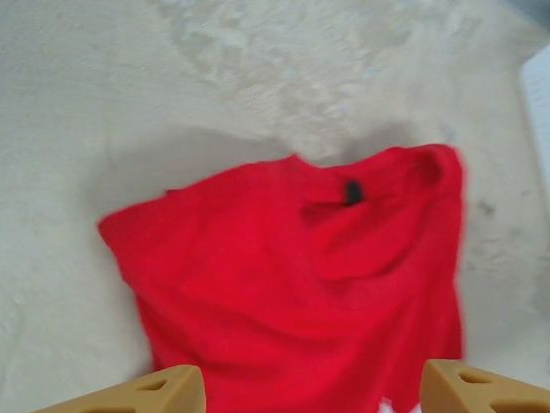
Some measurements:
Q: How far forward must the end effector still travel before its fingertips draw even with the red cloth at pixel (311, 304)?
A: Estimated 0.117 m.
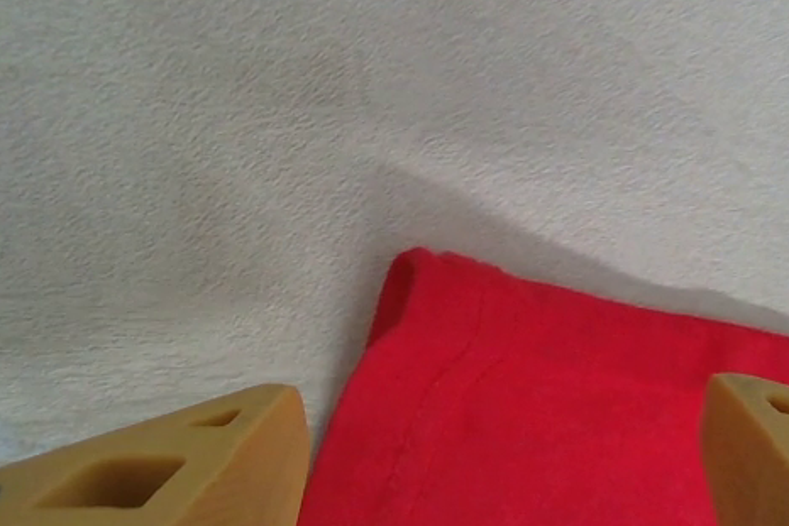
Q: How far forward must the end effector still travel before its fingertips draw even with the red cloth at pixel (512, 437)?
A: Estimated 0.022 m.
